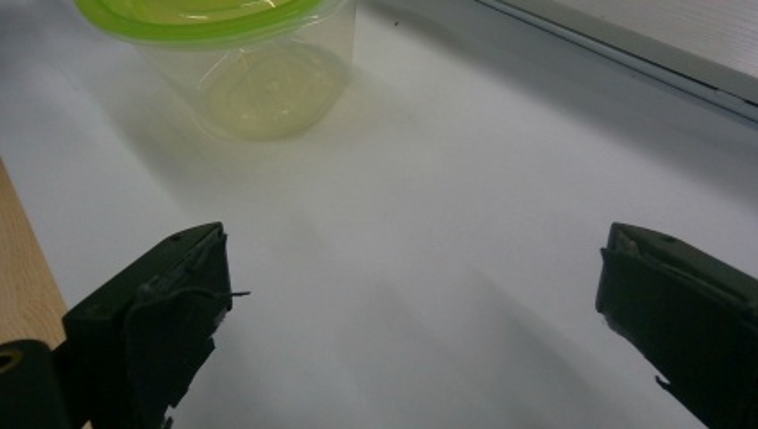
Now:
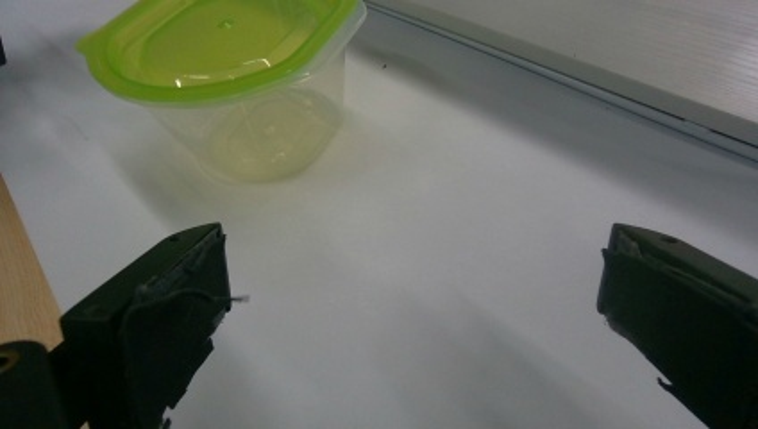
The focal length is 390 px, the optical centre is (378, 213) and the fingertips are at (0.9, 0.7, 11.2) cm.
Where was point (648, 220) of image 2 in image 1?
[665, 192]
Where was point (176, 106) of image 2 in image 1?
[169, 46]
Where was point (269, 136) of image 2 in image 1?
[271, 93]
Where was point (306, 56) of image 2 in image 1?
out of view
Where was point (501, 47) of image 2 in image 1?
[522, 7]
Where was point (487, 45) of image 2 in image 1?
[507, 4]
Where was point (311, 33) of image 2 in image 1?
out of view
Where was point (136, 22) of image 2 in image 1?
out of view
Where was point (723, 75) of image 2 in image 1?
out of view
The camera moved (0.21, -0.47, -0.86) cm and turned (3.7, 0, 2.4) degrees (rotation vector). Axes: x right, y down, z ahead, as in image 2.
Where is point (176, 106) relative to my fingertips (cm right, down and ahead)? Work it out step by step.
In image 1: (169, 46)
Lens distortion: small
With the camera's turn undone = (169, 46) rotated by (-3.7, 0, -2.4) degrees = (168, 84)
Disparity in y = 84 - 106 = -22 px
Pixels from centre = 84 - 213 = -129 px
Depth = (focal length × move down - pixels from centre × move ahead) / disparity = (390 × (-0.47) - (-129) × (-0.86)) / (-22) = (-183.3 - 110.94) / (-22) = -294.24 / (-22) = 13.4 cm
Right of the camera = (x - centre x) × depth / focal length = (176 - 378) × 13.4 / 390 = -6.9 cm
Down from the camera = (y - centre y) × depth / focal length = (106 - 213) × 13.4 / 390 = -3.7 cm
Offset = (right, down, depth) - fingertips = (-6.9, -3.7, 13.4) - (0.9, 0.7, 11.2) = (-7.8, -4.4, 2.2) cm
Between the fingers? no
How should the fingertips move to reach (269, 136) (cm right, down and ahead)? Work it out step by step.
In image 1: (271, 93)
Lens distortion: small, but the point shifts too little to triangulate reliably
Depth ≈ 20.5 cm
Right of the camera = (x - centre x) × depth / focal length = (269 - 378) × 20.5 / 390 = -5.7 cm
Down from the camera = (y - centre y) × depth / focal length = (136 - 213) × 20.5 / 390 = -4.0 cm
Offset = (right, down, depth) - fingertips = (-5.7, -4.0, 20.5) - (0.9, 0.7, 11.2) = (-6.6, -4.7, 9.3) cm
Between the fingers? no
